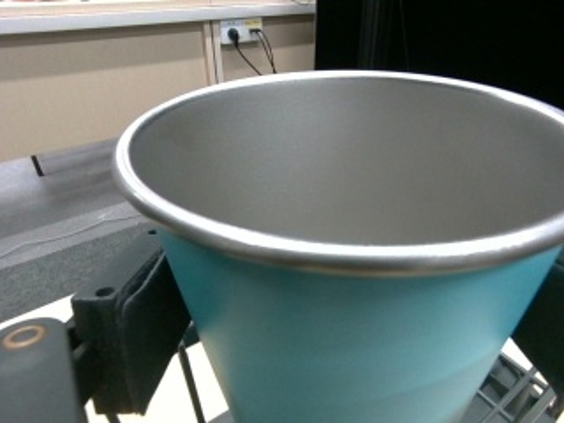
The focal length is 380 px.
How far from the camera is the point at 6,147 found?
1.273 meters

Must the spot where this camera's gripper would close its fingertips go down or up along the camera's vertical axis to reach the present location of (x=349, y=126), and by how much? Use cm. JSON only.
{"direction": "up", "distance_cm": 3.3}

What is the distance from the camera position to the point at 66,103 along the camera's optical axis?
128.4 cm

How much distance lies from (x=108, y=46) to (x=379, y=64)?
0.892 meters

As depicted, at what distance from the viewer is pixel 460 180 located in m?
0.095

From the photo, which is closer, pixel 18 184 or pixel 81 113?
pixel 81 113

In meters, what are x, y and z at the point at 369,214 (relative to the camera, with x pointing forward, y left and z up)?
(0.122, -0.028, -0.001)

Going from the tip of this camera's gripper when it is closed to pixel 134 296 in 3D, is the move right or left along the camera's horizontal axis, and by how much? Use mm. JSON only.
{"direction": "left", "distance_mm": 45}

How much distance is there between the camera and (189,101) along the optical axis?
9.1 cm

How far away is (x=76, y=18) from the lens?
3.763 feet

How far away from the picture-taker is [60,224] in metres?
1.585

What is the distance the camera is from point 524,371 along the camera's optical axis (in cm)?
17.7

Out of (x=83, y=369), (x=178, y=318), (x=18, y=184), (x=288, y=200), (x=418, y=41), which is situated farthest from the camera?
(x=18, y=184)

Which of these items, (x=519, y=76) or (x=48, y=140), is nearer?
(x=519, y=76)

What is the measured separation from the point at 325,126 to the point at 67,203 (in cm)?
185.5

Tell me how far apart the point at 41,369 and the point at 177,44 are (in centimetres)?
147.0

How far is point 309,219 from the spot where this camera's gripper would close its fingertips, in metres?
0.015

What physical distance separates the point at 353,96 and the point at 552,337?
77 mm

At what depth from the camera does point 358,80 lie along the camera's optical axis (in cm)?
10.7

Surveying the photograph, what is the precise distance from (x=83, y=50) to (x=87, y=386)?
1.403 metres

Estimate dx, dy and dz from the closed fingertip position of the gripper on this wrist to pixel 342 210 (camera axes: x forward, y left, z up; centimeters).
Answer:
(1.2, -0.2, 0.8)

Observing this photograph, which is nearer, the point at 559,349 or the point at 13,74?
the point at 559,349

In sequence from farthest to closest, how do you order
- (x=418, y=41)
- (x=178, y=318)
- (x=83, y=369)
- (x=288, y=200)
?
(x=418, y=41)
(x=288, y=200)
(x=178, y=318)
(x=83, y=369)

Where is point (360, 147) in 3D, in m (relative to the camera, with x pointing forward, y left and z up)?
(0.115, -0.024, 0.020)

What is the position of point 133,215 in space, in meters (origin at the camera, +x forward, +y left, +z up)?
(1.634, 0.613, -0.018)

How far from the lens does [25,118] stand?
4.115 ft
